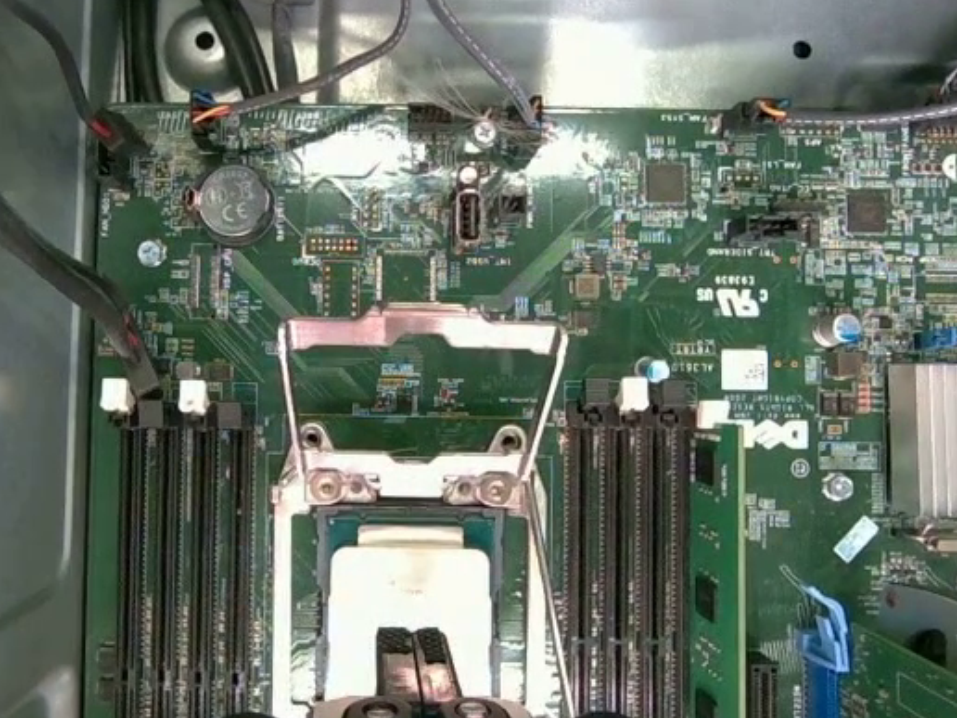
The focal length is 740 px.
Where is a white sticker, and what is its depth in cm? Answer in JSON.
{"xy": [861, 533], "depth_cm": 20.4}
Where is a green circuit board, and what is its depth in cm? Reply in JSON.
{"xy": [689, 243], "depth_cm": 20.8}
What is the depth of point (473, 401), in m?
0.207
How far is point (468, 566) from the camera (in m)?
0.196
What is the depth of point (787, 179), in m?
0.209
